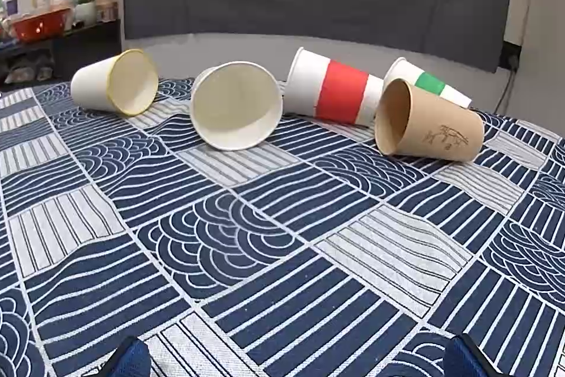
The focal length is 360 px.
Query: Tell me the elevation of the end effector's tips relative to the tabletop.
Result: around 2.0 cm
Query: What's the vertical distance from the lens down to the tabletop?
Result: around 12.9 cm
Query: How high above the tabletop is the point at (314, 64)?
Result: around 6.0 cm
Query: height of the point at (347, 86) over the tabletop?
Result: around 4.4 cm
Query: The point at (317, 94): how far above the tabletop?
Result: around 3.4 cm
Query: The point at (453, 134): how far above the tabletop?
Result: around 3.4 cm
